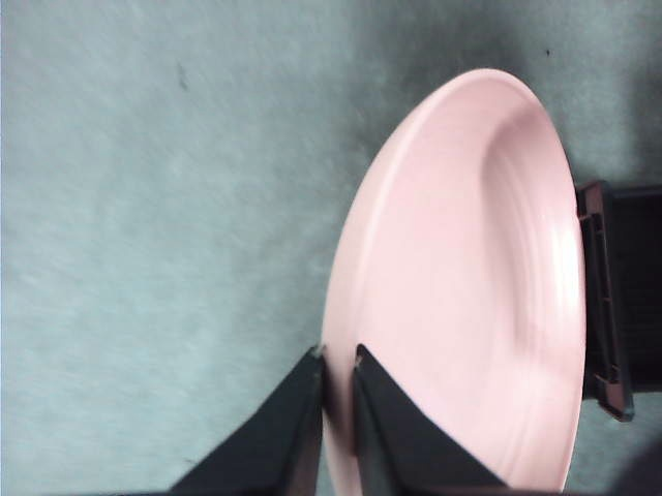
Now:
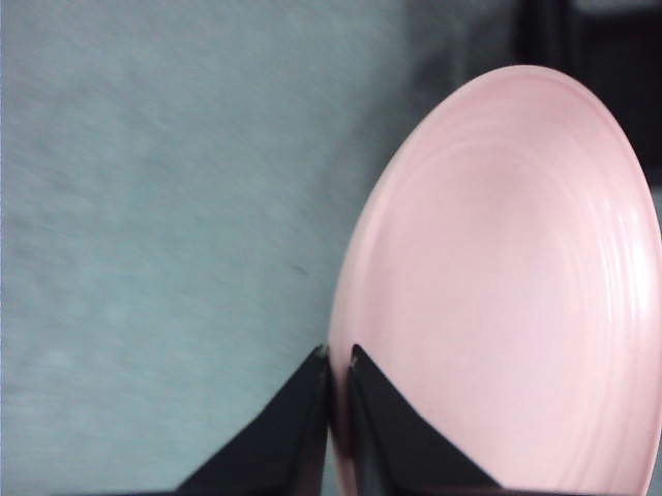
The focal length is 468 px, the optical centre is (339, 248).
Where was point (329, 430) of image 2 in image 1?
on the gripper
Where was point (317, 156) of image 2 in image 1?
[210, 327]
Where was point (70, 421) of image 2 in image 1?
out of view
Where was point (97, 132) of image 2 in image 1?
out of view
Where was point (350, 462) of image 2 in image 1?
on the gripper
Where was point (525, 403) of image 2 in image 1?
out of view
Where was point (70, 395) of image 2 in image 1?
out of view
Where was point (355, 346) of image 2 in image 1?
on the gripper
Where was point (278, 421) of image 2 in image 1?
on the gripper
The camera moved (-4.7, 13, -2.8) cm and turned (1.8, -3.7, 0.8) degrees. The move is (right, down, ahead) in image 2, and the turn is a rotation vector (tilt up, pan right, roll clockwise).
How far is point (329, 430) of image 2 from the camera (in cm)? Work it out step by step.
Same point in image 1: it moves with the camera, so can't triangulate
Estimated depth ≈ 11.1 cm
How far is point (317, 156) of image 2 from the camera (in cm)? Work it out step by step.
Same point in image 1: (210, 327)
Lens distortion: small
Without the rotation = (210, 327) rotated by (-1.8, 3.7, -0.8) degrees = (243, 342)
Shift in y = 342 - 156 = 186 px
Pixels from centre = 342 - 248 = 94 px
Depth = (focal length * move down - pixels from centre * move ahead) / shift = (468 * 13 - 94 * (-2.8)) / 186 = (6084 - (-263.2)) / 186 = 6347.2 / 186 = 34.1 cm
